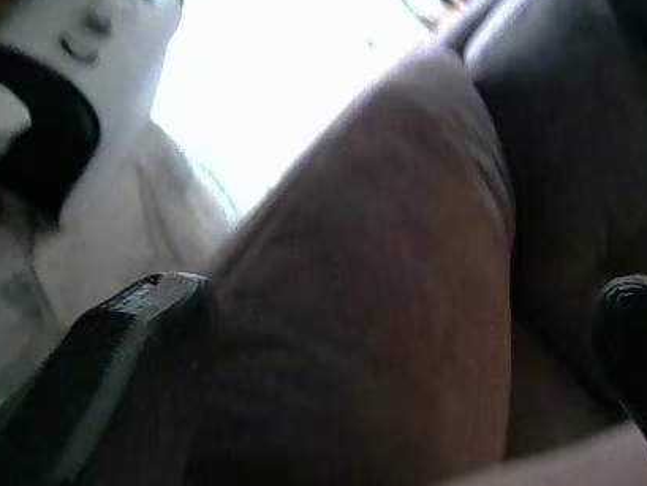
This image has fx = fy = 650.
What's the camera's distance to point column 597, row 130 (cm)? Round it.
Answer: 73
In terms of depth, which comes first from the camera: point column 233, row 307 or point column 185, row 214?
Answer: point column 233, row 307
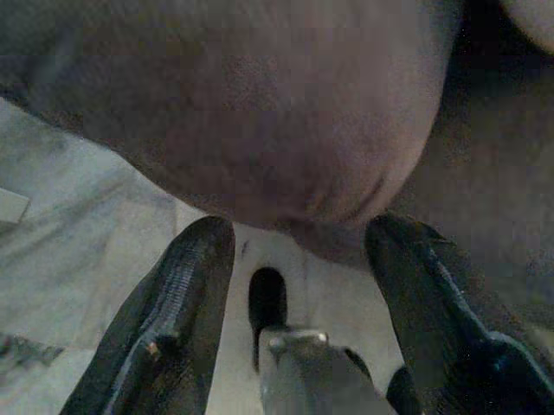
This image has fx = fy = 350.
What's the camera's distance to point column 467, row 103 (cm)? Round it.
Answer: 26
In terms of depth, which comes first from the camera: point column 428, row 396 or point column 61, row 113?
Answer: point column 428, row 396
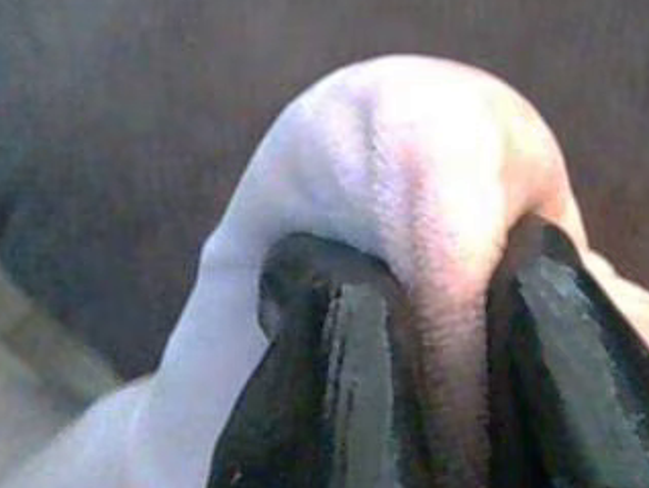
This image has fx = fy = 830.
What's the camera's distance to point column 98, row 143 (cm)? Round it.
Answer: 23
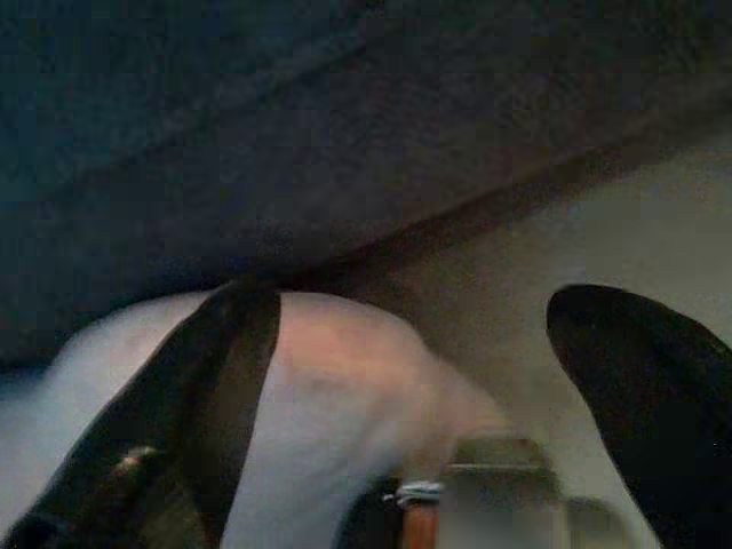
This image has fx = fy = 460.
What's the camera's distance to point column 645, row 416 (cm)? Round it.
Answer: 8
